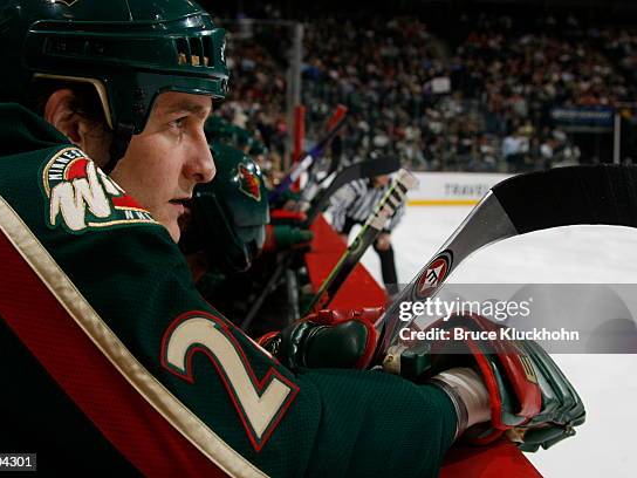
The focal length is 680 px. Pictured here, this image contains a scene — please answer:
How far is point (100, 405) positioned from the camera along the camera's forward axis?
18.6 inches

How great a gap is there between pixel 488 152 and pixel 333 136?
5.86m

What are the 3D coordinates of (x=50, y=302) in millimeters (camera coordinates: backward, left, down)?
(-467, 184, 44)

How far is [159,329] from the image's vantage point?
481 millimetres

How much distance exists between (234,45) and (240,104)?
2128mm

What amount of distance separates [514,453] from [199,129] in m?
0.51

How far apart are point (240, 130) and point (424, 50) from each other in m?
12.9

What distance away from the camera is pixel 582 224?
841 mm

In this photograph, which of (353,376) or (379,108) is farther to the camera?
(379,108)

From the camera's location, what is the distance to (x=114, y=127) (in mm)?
796

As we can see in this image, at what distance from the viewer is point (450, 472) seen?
0.72 metres

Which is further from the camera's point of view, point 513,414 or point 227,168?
point 227,168

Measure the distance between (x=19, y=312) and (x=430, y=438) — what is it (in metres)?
0.37

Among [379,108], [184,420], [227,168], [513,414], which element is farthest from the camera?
[379,108]

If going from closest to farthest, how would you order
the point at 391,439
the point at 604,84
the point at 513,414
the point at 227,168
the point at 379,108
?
the point at 391,439 < the point at 513,414 < the point at 227,168 < the point at 379,108 < the point at 604,84

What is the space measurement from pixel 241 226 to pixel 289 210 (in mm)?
1760

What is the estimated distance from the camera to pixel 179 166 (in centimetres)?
78

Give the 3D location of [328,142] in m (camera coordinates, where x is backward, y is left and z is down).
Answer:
(-4.68, -0.07, -0.67)

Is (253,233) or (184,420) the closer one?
(184,420)

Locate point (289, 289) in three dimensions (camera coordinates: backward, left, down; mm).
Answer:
(-2999, 127, 225)

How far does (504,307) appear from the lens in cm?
78

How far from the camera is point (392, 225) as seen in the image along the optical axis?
158 inches

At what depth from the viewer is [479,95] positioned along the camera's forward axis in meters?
13.7
